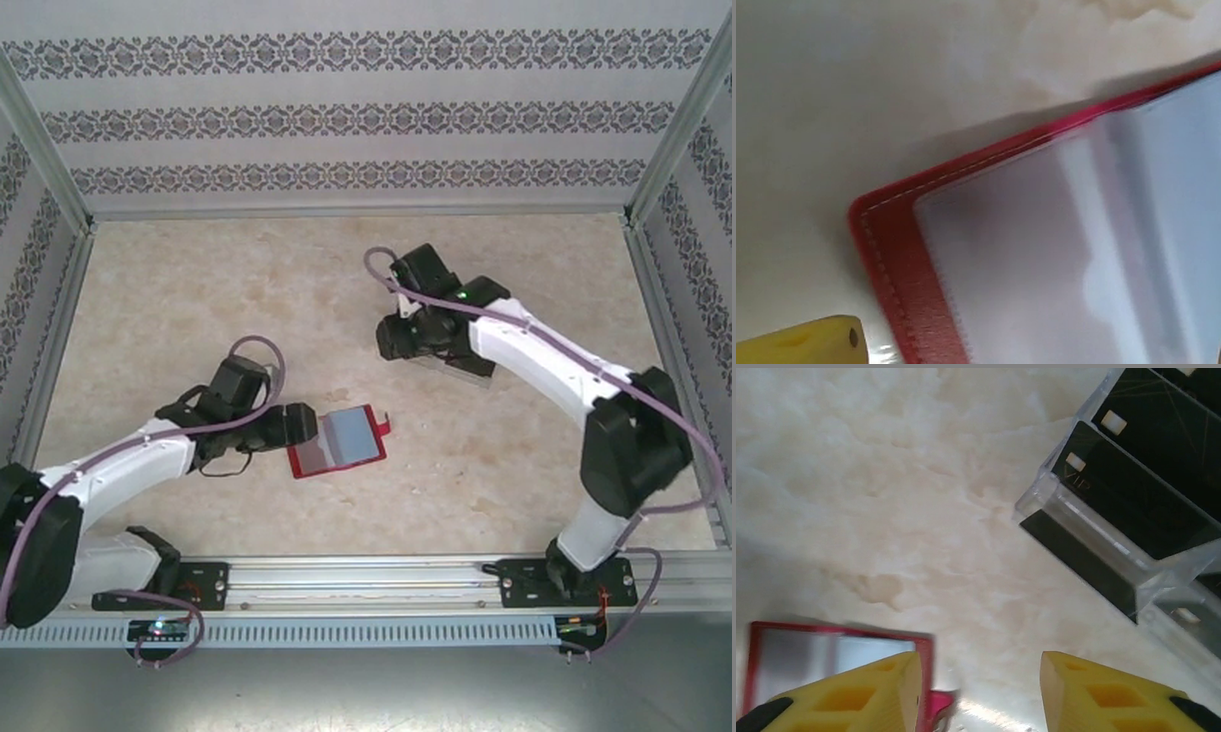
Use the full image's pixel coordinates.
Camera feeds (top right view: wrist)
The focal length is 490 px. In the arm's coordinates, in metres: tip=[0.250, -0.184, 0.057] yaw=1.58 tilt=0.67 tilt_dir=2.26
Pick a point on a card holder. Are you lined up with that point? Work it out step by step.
Card holder: pixel (1085, 260)
Spot straight below the gripper: (971, 293)
Gap right in the picture ≈ 0.037 m
Gap up in the picture ≈ 0.003 m
Picture right, in the arm's axes = (cos(yaw), sin(yaw)) = (cos(1.58), sin(1.58)) = (-0.009, 1.000)
Picture up, in the arm's axes = (-sin(yaw), cos(yaw)) = (-1.000, -0.009)
Move = gap right × picture right + gap up × picture up = 0.037 × (-0.009, 1.000) + 0.003 × (-1.000, -0.009) = (-0.003, 0.037) m
Target = tip + move = (0.250, -0.184) + (-0.003, 0.037) = (0.247, -0.147) m
Length of the move = √((-0.003)² + 0.037²) = 0.037 m
Lined up (within 0.02 m)? 0.037 ≥ 0.02, so no
